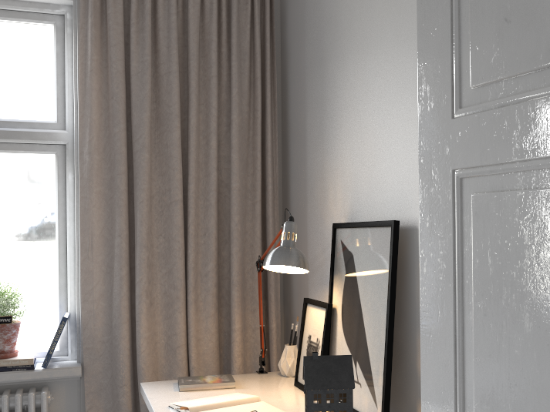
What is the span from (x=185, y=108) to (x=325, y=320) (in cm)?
121

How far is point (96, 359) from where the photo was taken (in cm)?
286

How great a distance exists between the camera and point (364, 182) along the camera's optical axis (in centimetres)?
229

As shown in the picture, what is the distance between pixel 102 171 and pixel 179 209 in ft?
1.14

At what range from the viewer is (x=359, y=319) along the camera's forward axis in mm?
2158

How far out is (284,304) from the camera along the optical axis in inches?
125

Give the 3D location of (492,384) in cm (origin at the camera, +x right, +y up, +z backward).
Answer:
(44, -37, -136)

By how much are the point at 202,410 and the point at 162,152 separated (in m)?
1.19

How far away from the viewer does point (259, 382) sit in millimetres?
2648

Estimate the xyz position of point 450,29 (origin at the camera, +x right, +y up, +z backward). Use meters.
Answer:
(0.39, 0.39, -1.50)

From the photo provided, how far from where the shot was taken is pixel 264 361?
2820 millimetres

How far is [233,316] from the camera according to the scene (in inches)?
115

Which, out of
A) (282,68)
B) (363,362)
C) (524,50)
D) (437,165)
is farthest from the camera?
(282,68)

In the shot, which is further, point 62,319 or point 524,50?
point 62,319

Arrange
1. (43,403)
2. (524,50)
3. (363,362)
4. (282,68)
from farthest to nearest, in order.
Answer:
(282,68), (43,403), (363,362), (524,50)

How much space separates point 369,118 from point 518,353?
1.13 meters

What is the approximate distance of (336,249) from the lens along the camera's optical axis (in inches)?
94.1

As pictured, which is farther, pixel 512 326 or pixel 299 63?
pixel 299 63

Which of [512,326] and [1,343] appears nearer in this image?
[512,326]

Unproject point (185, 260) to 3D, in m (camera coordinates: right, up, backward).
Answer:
(-0.39, -0.24, -2.99)

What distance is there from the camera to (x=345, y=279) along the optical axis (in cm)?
229

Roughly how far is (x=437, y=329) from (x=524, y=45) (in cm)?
64

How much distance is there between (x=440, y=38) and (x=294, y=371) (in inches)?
63.3
